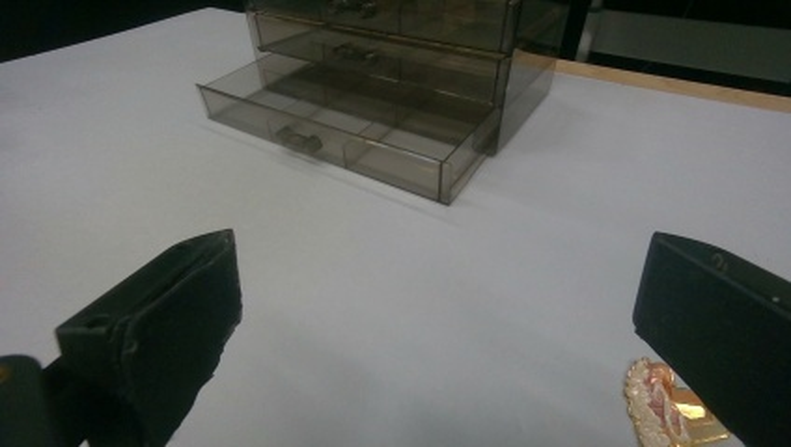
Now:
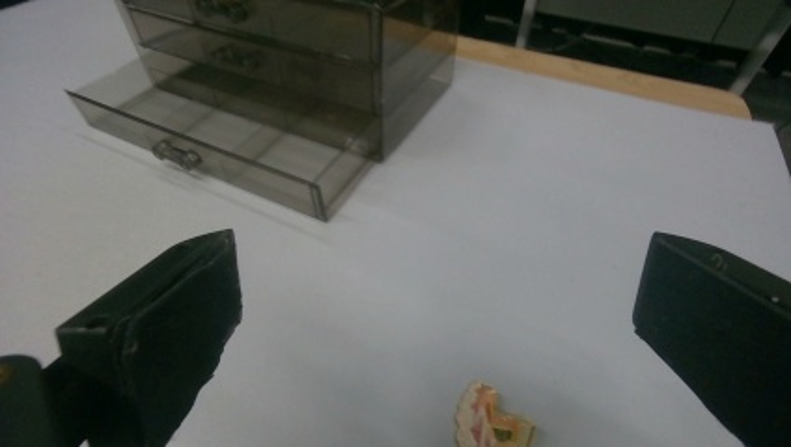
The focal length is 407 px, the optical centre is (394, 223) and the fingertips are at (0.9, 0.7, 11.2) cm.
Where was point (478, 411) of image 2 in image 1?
[654, 387]
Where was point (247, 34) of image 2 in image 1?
[372, 31]
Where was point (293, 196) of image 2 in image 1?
[411, 181]
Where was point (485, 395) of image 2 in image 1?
[659, 372]
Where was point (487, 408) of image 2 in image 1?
[665, 385]
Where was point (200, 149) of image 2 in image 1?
[324, 132]
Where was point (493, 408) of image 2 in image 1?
[671, 385]
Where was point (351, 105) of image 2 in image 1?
[468, 97]
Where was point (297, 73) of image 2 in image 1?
[416, 67]
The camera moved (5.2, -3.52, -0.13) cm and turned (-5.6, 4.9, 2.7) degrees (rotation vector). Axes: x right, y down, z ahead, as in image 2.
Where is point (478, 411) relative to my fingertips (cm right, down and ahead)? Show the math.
Same point in image 1: (654, 387)
Lens distortion: small
With the camera's turn undone = (654, 387) rotated by (5.6, -4.9, -2.7) degrees = (606, 325)
Parallax in x = 606 - 478 = 128 px
Pixels from centre = 606 - 394 = 212 px
Depth = (focal length · move right - pixels from centre · move ahead) / parallax = (407 · 5.2 - 212 · (-0.13)) / 128 = (2116.4 - (-27.56)) / 128 = 2143.96 / 128 = 16.7 cm
Right of the camera = (x - centre x) · depth / focal length = (478 - 394) · 16.7 / 407 = 3.4 cm
Down from the camera = (y - centre y) · depth / focal length = (411 - 223) · 16.7 / 407 = 7.7 cm
Offset = (right, down, depth) - fingertips = (3.4, 7.7, 16.7) - (0.9, 0.7, 11.2) = (2.5, 7.0, 5.5) cm
Between the fingers? no
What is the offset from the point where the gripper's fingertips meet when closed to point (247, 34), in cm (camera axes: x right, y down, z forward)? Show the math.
Same point in image 1: (372, 31)
Lens distortion: small
With the camera's turn undone = (372, 31) rotated by (5.6, -4.9, -2.7) degrees = (324, -20)
Parallax in x = 324 - 247 = 77 px
Pixels from centre = 324 - 394 = -70 px
Depth = (focal length · move right - pixels from centre · move ahead) / parallax = (407 · 5.2 - (-70) · (-0.13)) / 77 = (2116.4 - 9.1) / 77 = 2107.3 / 77 = 27.4 cm
Right of the camera = (x - centre x) · depth / focal length = (247 - 394) · 27.4 / 407 = -9.9 cm
Down from the camera = (y - centre y) · depth / focal length = (34 - 223) · 27.4 / 407 = -12.7 cm
Offset = (right, down, depth) - fingertips = (-9.9, -12.7, 27.4) - (0.9, 0.7, 11.2) = (-10.8, -13.4, 16.2) cm
Between the fingers? no
